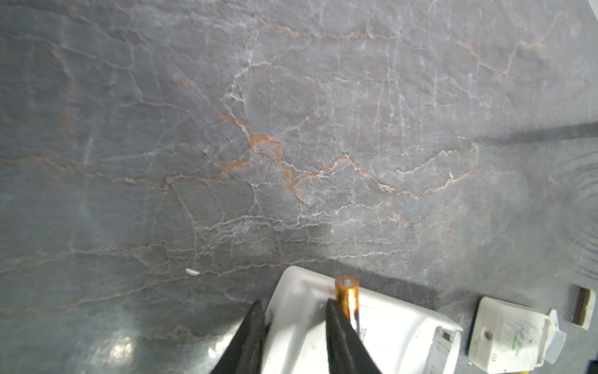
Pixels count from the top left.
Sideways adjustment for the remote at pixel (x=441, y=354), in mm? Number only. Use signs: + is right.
+97
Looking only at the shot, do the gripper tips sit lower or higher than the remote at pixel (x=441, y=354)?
higher
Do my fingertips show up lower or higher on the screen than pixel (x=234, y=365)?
higher
